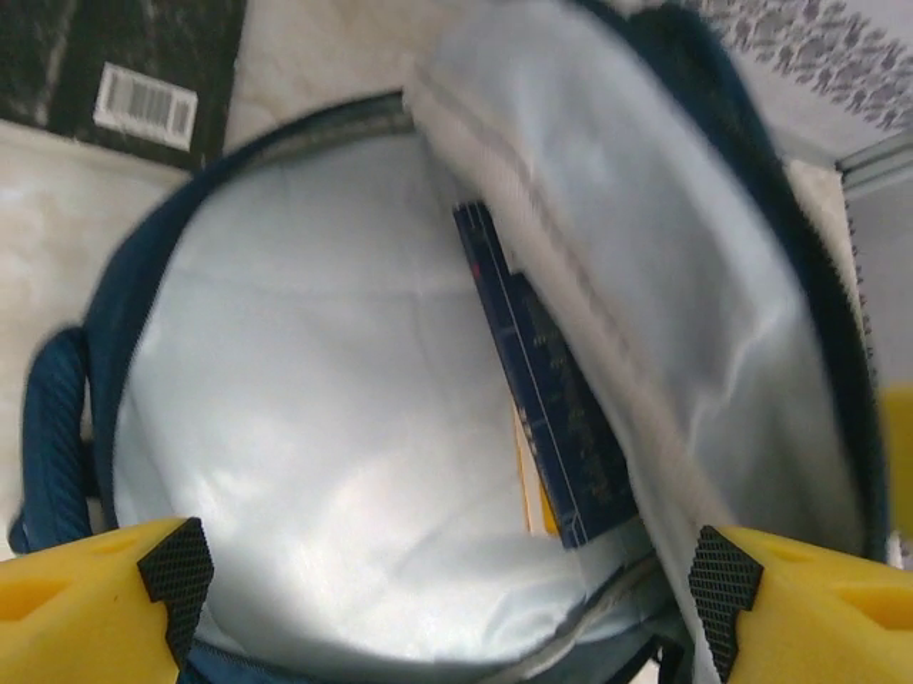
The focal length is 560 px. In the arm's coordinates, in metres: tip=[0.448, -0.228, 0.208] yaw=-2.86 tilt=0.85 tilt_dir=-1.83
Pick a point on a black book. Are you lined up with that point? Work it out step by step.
Black book: pixel (127, 70)
Where the gripper would land if it went straight down: (232, 508)
Error right in the image ≈ -0.069 m
Error up in the image ≈ 0.193 m
Image right, in the arm's axes = (cos(yaw), sin(yaw)) = (cos(-2.86), sin(-2.86)) = (-0.961, -0.278)
Image up, in the arm's axes = (-sin(yaw), cos(yaw)) = (0.278, -0.961)
Move = error right * image right + error up * image up = -0.069 * (-0.961, -0.278) + 0.193 * (0.278, -0.961) = (0.120, -0.166) m
Goal = tip + move = (0.448, -0.228) + (0.120, -0.166) = (0.568, -0.394) m
Distance to move = sqrt(0.120^2 + (-0.166)^2) = 0.205 m
Lined up (within 0.02 m)? 0.205 >= 0.02, so no
